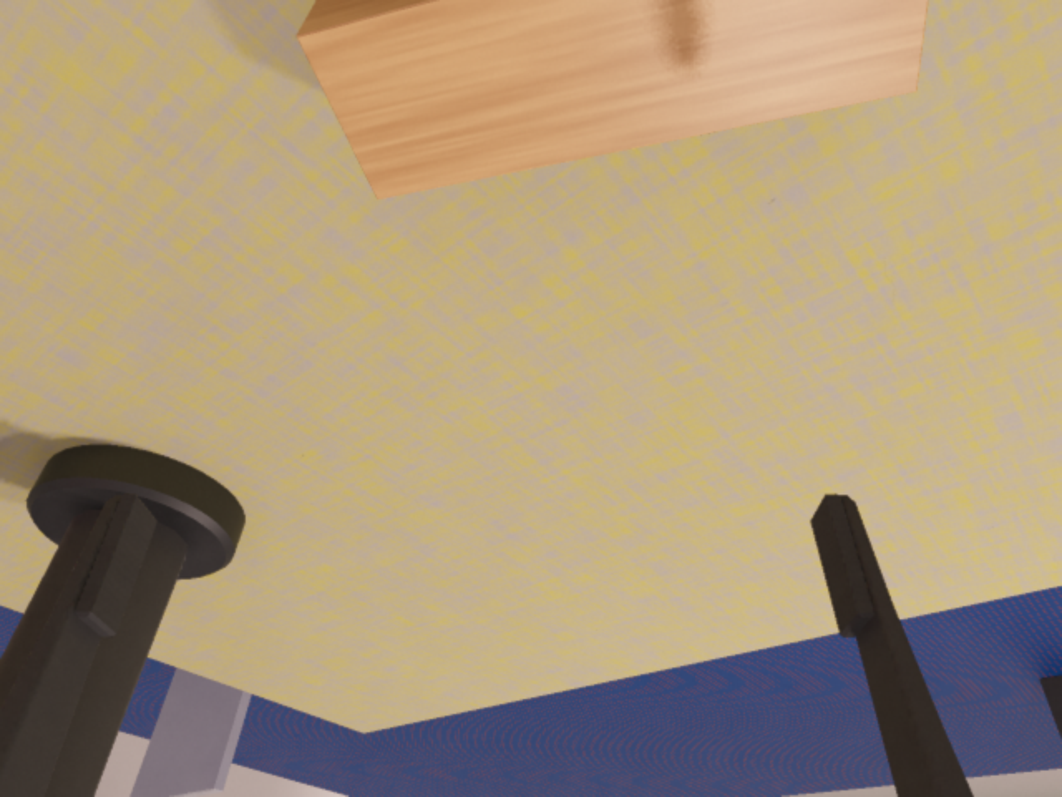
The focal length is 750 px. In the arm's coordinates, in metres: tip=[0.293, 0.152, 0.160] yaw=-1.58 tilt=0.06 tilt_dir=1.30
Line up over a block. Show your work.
Block: at (588, 75)
Going straight down, the gripper lands at: (527, 118)
Error right in the image ≈ 0.015 m
Error up in the image ≈ 0.027 m
Image right, in the arm's axes = (cos(yaw), sin(yaw)) = (cos(-1.58), sin(-1.58)) = (-0.009, -1.000)
Image up, in the arm's axes = (-sin(yaw), cos(yaw)) = (1.000, -0.009)
Move = error right × image right + error up × image up = 0.015 × (-0.009, -1.000) + 0.027 × (1.000, -0.009) = (0.027, -0.015) m
Goal = tip + move = (0.293, 0.152) + (0.027, -0.015) = (0.320, 0.137) m
Distance to move = √(0.027² + (-0.015)²) = 0.031 m
Lined up before the move (within 0.02 m)? 0.031 ≥ 0.02, so no
